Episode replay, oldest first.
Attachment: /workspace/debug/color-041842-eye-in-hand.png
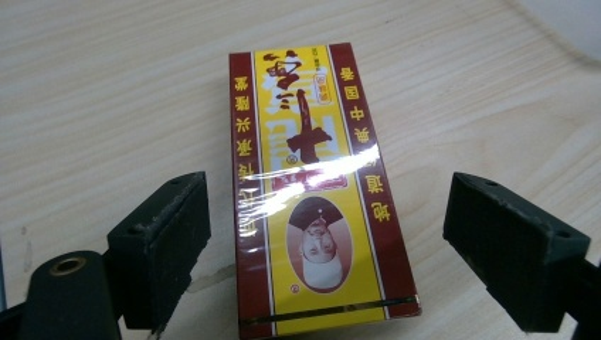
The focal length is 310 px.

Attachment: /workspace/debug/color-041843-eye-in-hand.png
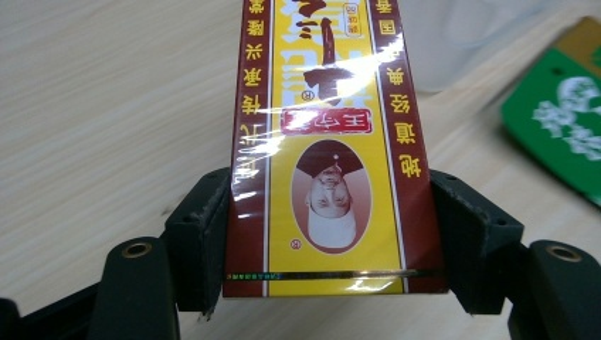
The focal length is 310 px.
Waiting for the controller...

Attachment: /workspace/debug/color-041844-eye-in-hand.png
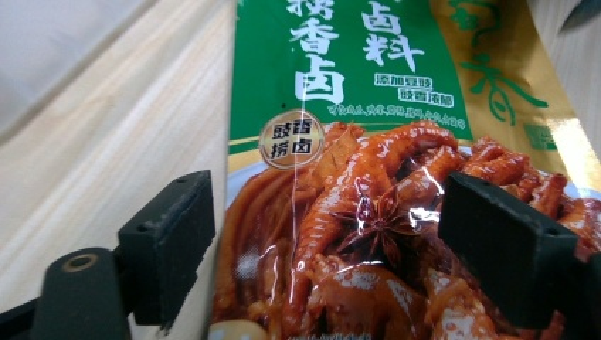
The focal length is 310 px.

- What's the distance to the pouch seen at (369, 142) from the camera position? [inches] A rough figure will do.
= 5
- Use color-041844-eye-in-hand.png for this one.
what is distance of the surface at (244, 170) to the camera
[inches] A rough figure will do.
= 5
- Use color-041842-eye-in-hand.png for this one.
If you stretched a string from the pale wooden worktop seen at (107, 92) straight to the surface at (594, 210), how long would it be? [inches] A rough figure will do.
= 10
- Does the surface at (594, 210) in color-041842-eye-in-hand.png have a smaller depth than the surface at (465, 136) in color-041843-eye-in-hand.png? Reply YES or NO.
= YES
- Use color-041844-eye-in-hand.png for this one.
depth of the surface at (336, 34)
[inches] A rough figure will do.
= 6
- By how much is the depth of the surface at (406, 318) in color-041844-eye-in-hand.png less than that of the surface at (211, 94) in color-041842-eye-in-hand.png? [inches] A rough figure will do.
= 3
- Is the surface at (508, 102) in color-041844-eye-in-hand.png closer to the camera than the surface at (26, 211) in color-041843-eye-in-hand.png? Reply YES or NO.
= YES
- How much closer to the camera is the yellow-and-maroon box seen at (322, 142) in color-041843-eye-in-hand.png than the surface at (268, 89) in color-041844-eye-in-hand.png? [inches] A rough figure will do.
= 2
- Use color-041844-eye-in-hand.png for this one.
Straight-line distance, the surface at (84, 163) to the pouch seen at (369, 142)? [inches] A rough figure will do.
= 4
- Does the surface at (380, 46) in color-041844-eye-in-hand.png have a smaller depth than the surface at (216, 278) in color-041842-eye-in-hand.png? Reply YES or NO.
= NO
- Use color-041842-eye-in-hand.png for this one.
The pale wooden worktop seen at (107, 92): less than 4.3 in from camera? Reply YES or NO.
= NO
